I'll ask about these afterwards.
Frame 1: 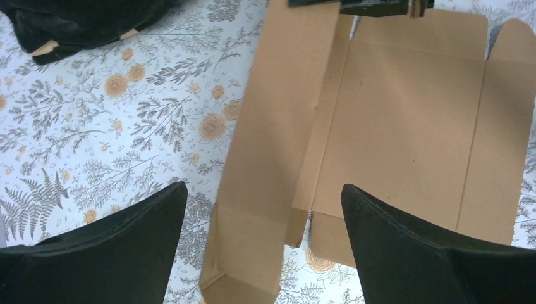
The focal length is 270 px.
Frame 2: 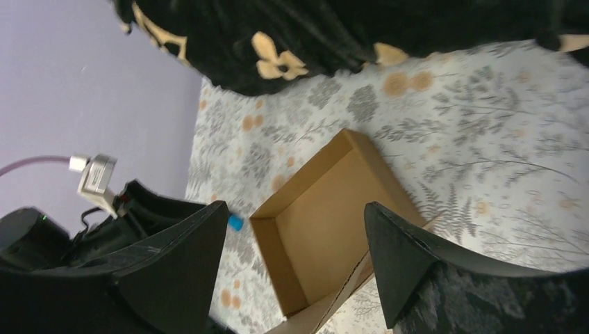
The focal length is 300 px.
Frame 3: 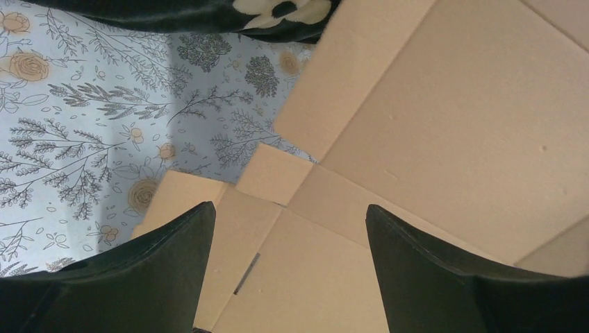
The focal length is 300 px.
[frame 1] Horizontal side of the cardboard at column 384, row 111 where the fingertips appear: left
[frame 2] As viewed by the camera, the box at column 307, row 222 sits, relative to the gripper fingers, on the right.
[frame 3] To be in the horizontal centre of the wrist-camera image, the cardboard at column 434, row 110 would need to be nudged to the left.
